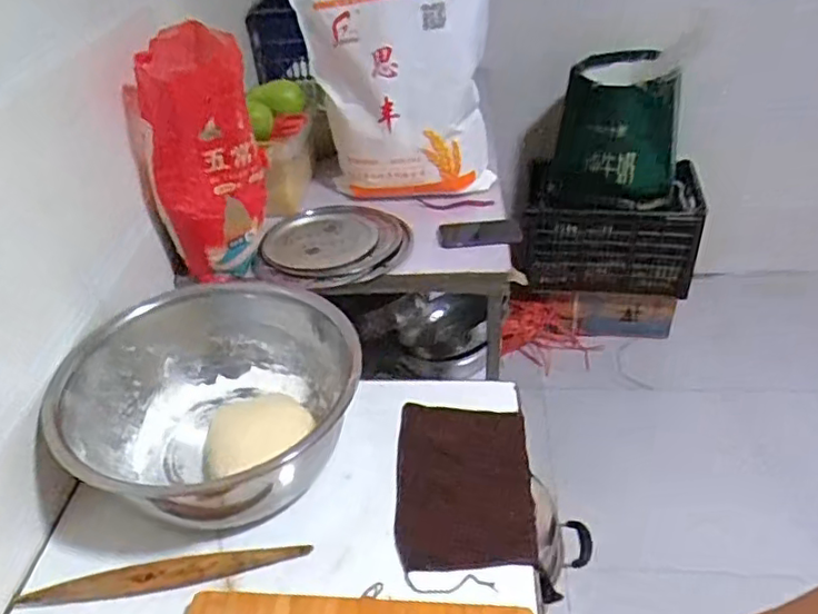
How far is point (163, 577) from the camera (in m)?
0.781
